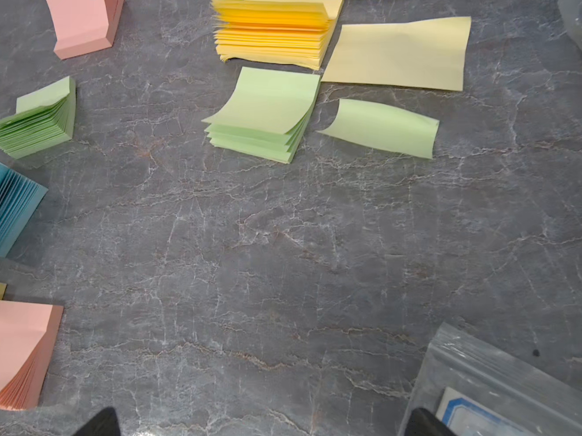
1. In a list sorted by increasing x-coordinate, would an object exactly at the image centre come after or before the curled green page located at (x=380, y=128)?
Before
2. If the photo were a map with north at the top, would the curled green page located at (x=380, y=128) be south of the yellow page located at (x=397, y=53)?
Yes
